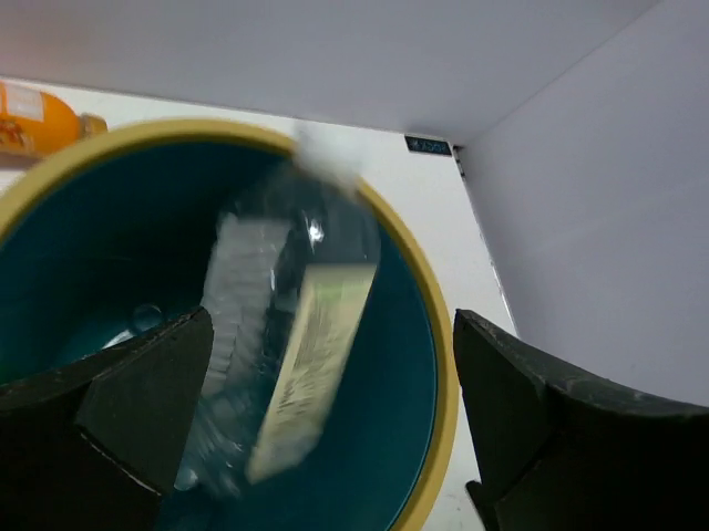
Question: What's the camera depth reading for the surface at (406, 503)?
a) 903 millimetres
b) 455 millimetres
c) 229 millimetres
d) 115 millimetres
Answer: c

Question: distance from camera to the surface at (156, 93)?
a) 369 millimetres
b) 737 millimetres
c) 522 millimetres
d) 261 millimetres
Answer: c

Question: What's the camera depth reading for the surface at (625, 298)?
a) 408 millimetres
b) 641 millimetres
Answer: b

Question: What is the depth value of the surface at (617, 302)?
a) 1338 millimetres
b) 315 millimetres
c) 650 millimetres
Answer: c

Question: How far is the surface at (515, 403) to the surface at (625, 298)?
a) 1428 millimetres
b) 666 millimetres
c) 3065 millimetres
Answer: b

